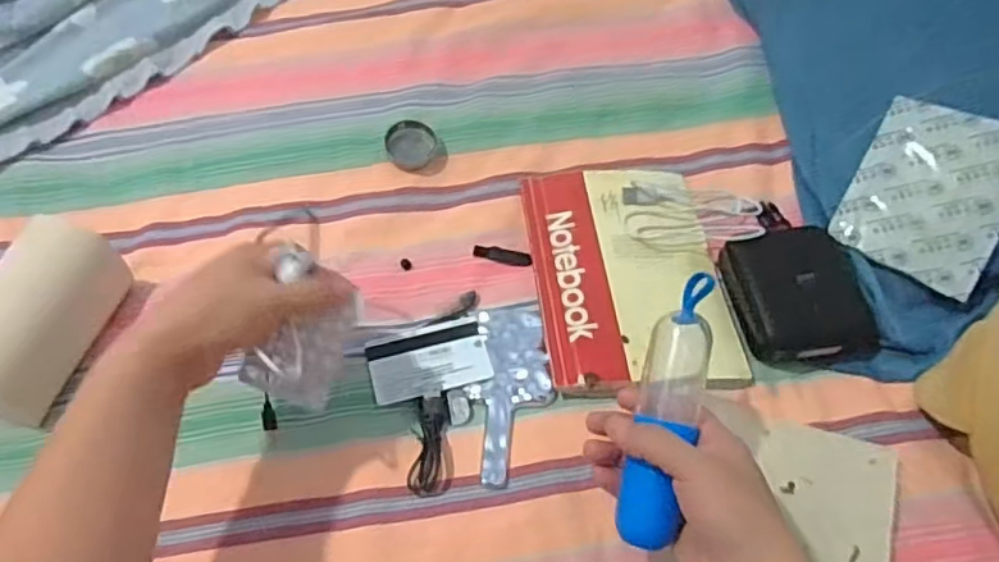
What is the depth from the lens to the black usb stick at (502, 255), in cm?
56.8
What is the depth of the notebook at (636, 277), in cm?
54.2
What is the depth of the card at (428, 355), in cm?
52.0
